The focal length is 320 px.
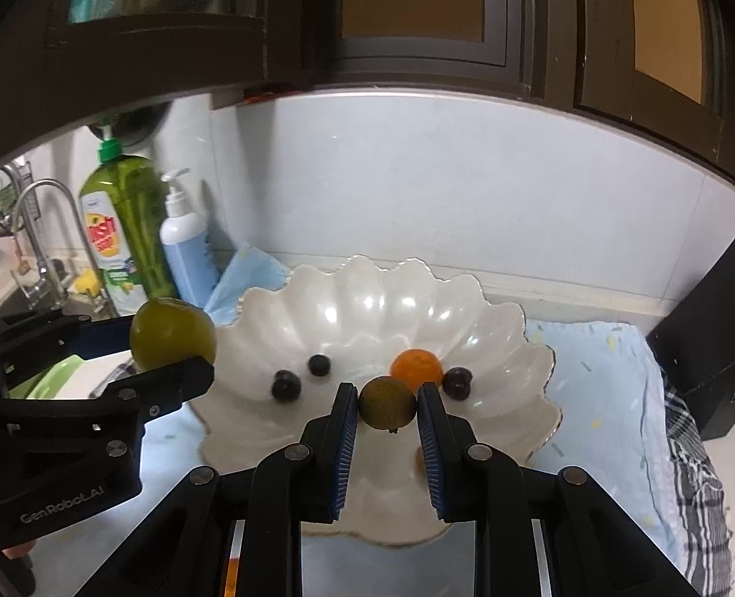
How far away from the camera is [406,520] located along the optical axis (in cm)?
15.0

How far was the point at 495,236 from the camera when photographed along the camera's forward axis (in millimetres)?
320

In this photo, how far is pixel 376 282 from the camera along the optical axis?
34.6 centimetres

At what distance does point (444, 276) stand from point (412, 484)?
230 mm

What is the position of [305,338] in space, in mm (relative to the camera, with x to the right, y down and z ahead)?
(-64, 41, 325)

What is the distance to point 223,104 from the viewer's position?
1.008 feet

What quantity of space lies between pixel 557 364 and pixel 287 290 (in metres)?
0.293

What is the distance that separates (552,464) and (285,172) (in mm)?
386

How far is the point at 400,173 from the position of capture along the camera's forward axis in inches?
11.99

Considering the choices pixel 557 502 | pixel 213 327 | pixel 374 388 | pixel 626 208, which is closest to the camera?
pixel 557 502

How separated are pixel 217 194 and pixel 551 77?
1.395ft

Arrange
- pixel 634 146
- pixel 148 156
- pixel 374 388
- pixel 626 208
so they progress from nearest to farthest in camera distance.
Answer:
pixel 374 388 < pixel 634 146 < pixel 626 208 < pixel 148 156

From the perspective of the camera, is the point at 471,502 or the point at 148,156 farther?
the point at 148,156

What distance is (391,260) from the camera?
36.6 centimetres

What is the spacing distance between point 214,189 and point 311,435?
36.8cm

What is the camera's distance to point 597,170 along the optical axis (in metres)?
0.247

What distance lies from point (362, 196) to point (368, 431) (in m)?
0.232

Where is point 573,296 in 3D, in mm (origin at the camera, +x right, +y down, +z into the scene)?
(247, -4, 328)

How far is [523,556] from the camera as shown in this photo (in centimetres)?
3.8

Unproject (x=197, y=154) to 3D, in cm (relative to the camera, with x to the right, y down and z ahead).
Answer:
(-21.4, -17.9, 32.9)

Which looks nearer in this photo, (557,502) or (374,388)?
(557,502)

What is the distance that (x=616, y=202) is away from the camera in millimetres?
258

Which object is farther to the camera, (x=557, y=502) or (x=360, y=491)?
(x=360, y=491)
